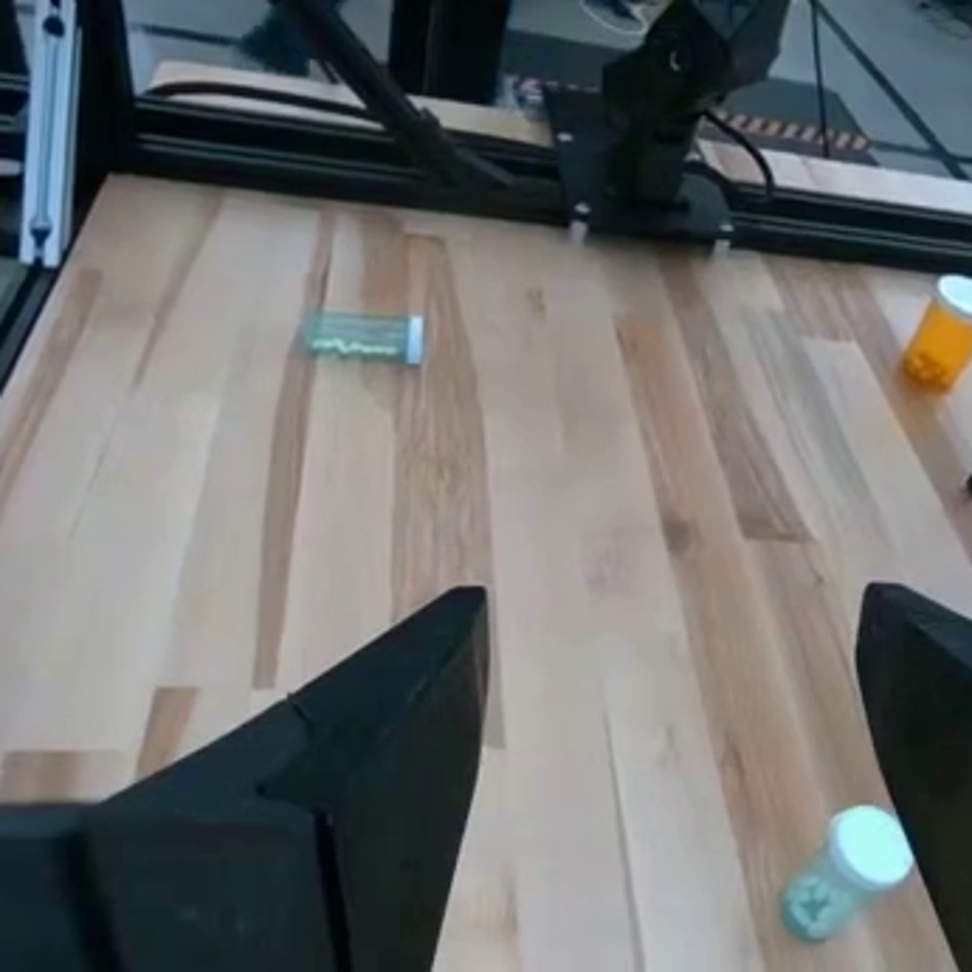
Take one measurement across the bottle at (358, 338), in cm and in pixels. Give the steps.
Physical size ≈ 6.6 cm
Edge pixels: (305, 336), (423, 341)
Size in the image = √((423 − 305)² + (341 − 336)²) = 118 px
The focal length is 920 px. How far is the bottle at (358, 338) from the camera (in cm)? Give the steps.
Distance = focal length × physical size ÷ size in the image = 920 × 6.6 ÷ 118 = 51.5 cm
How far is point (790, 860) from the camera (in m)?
0.35
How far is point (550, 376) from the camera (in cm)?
53.3
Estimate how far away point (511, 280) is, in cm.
59.2
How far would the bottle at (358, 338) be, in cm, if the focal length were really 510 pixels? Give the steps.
Distance = focal length × physical size ÷ size in the image = 510 × 6.6 ÷ 118 = 28.5 cm
